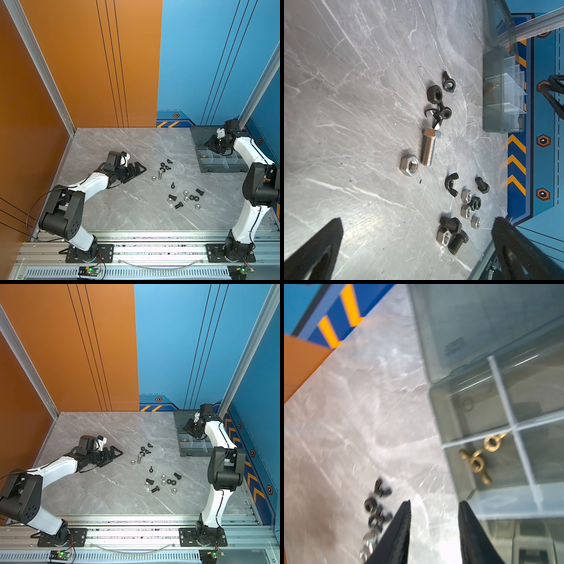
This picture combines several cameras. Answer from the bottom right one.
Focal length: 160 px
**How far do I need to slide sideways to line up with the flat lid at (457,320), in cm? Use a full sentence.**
To line the gripper up with the flat lid at (457,320), it needs to move 3.4 cm to the right.

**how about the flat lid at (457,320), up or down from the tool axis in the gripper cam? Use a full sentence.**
To point straight at the flat lid at (457,320), the robot's hand shifts in its camera picture up.

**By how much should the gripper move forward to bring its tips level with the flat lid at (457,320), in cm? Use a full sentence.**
The fingertips would draw even with the flat lid at (457,320) after a forward move of 18.2 cm.

